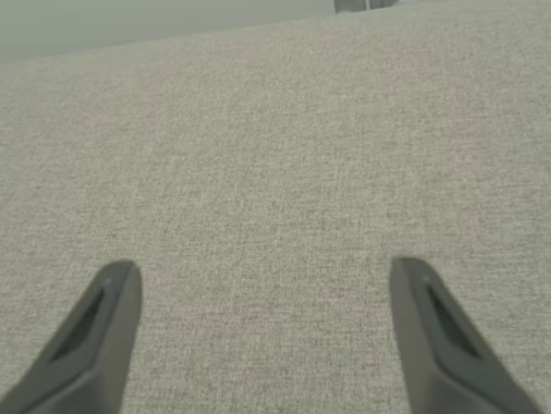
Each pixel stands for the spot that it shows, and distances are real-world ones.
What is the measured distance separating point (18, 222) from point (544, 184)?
24.4cm

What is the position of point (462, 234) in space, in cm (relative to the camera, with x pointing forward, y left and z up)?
(24.8, -7.3, -1.1)

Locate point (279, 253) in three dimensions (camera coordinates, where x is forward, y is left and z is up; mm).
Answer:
(256, -2, -19)

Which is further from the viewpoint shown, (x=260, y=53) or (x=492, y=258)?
(x=260, y=53)

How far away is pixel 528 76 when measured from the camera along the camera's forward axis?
1.059 ft

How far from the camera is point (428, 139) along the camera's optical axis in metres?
0.296

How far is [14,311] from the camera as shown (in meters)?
0.262

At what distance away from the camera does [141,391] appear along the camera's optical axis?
22.0 cm

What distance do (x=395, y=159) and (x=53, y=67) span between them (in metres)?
0.299

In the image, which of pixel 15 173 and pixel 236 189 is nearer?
pixel 236 189

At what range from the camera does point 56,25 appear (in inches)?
31.36

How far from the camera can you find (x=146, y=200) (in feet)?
0.983

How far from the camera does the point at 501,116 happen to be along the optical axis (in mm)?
300

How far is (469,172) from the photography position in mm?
273

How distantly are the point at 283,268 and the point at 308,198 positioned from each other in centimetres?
4.2

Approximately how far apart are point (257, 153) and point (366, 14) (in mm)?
184

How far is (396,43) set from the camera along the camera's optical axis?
384 mm

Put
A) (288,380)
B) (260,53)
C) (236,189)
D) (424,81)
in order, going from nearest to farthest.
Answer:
(288,380) < (236,189) < (424,81) < (260,53)

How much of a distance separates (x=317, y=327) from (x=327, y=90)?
164 mm

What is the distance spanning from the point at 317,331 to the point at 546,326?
7.7 cm

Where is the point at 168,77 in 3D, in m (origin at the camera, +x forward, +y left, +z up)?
(0.409, 0.070, 0.085)

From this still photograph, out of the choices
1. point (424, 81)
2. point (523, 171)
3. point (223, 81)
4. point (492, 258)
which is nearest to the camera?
point (492, 258)

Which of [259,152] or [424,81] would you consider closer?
[259,152]
